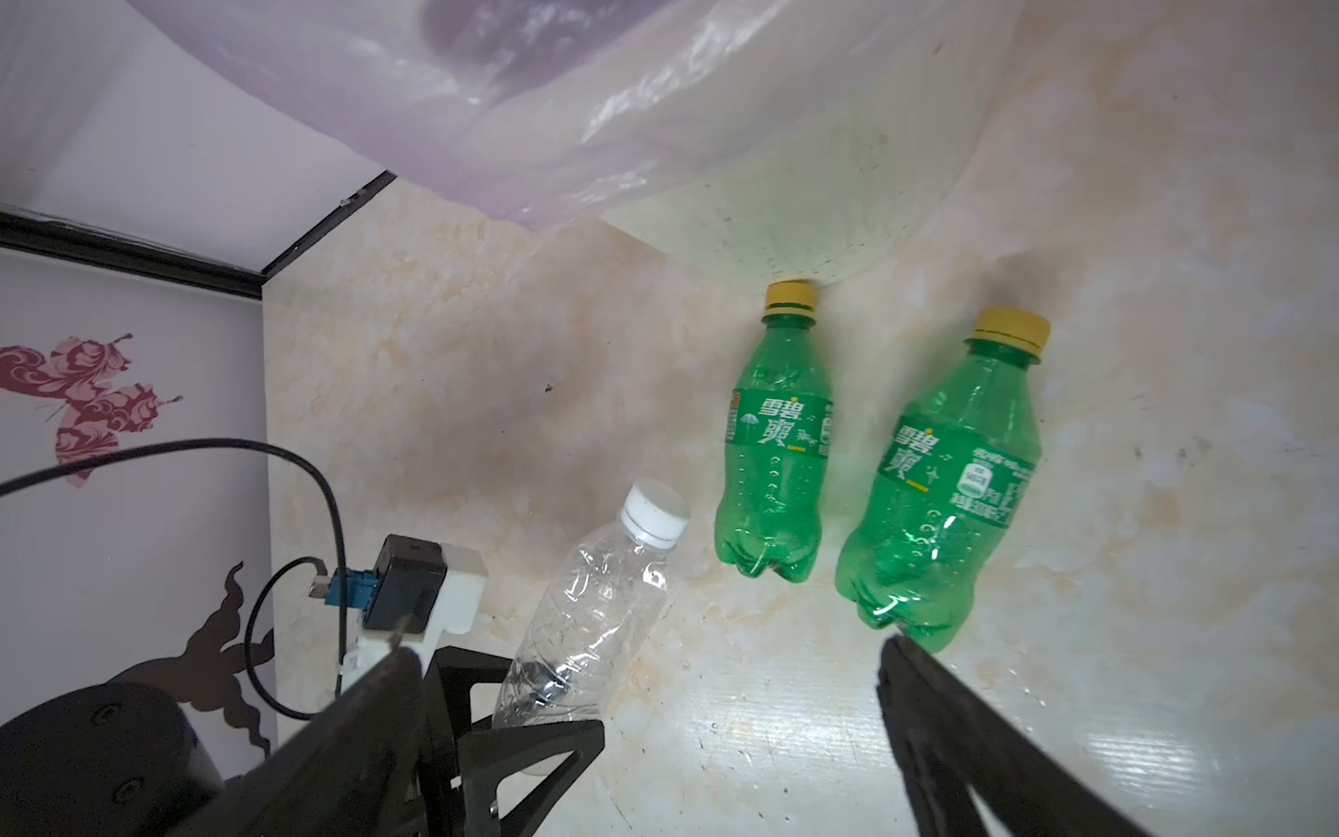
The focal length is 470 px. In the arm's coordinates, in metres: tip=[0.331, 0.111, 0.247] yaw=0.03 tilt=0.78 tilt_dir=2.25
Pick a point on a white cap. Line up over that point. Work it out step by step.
White cap: pixel (653, 518)
Where the gripper would land: (838, 527)
Offset right in the picture ≈ -0.088 m
Offset up in the picture ≈ 0.009 m
Picture right, in the arm's axes = (cos(yaw), sin(yaw)) = (cos(0.03), sin(0.03)) = (1.000, 0.030)
Picture up, in the arm's axes = (-sin(yaw), cos(yaw)) = (-0.030, 1.000)
Move = offset right × picture right + offset up × picture up = -0.088 × (1.000, 0.030) + 0.009 × (-0.030, 1.000) = (-0.088, 0.006) m
Target = tip + move = (0.331, 0.111) + (-0.088, 0.006) = (0.243, 0.117) m
Distance to move = √((-0.088)² + 0.006²) = 0.088 m
Already lined up (within 0.02 m)? 0.088 ≥ 0.02, so no
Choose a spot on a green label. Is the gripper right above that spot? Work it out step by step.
Green label: pixel (774, 420)
Where the gripper would land: (838, 527)
Offset right in the picture ≈ -0.020 m
Offset up in the picture ≈ 0.060 m
Picture right, in the arm's axes = (cos(yaw), sin(yaw)) = (cos(0.03), sin(0.03)) = (1.000, 0.030)
Picture up, in the arm's axes = (-sin(yaw), cos(yaw)) = (-0.030, 1.000)
Move = offset right × picture right + offset up × picture up = -0.020 × (1.000, 0.030) + 0.060 × (-0.030, 1.000) = (-0.022, 0.059) m
Target = tip + move = (0.331, 0.111) + (-0.022, 0.059) = (0.309, 0.170) m
Distance to move = √((-0.022)² + 0.059²) = 0.063 m
Lined up (within 0.02 m)? 0.063 ≥ 0.02, so no
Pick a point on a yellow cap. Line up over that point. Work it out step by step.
Yellow cap: pixel (1011, 326)
Where the gripper would land: (838, 527)
Offset right in the picture ≈ 0.090 m
Offset up in the picture ≈ 0.096 m
Picture right, in the arm's axes = (cos(yaw), sin(yaw)) = (cos(0.03), sin(0.03)) = (1.000, 0.030)
Picture up, in the arm's axes = (-sin(yaw), cos(yaw)) = (-0.030, 1.000)
Move = offset right × picture right + offset up × picture up = 0.090 × (1.000, 0.030) + 0.096 × (-0.030, 1.000) = (0.087, 0.099) m
Target = tip + move = (0.331, 0.111) + (0.087, 0.099) = (0.418, 0.210) m
Distance to move = √(0.087² + 0.099²) = 0.132 m
Already lined up (within 0.02 m)? 0.132 ≥ 0.02, so no
